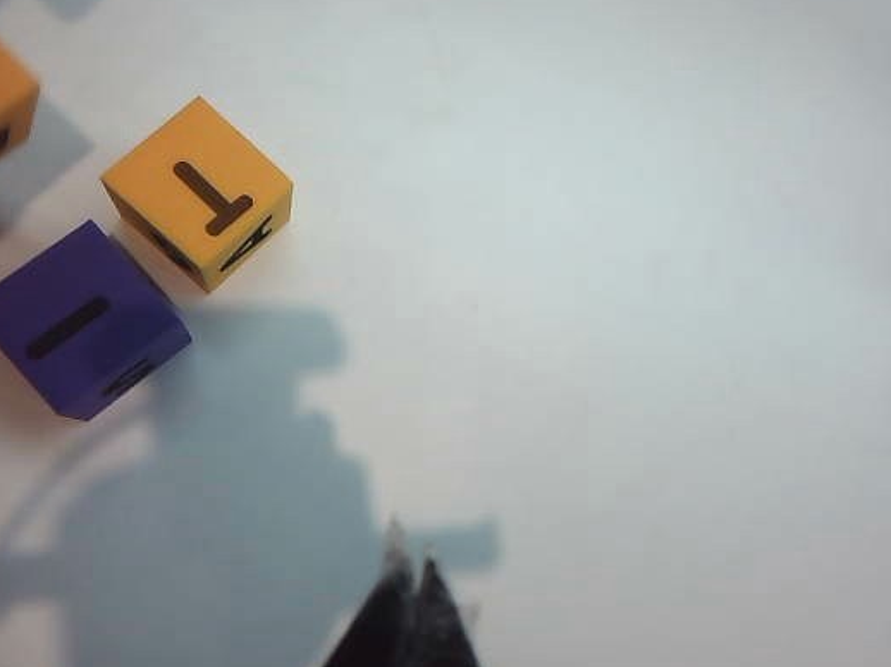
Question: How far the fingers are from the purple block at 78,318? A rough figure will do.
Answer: It's 23 cm.

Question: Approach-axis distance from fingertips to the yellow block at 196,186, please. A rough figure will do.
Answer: The yellow block at 196,186: 21 cm.

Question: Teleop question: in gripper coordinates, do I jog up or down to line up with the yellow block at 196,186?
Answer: In the gripper's own frame, pointing straight at the yellow block at 196,186 requires the gripper to move down.

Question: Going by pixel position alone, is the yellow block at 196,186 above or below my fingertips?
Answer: The yellow block at 196,186 appears above the fingertips in the photo.

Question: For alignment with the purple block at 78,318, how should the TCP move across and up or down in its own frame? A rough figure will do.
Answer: It's 14 cm to the left and 8 cm down.

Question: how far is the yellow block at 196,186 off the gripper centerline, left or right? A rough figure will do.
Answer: From here, 11 cm to the left.

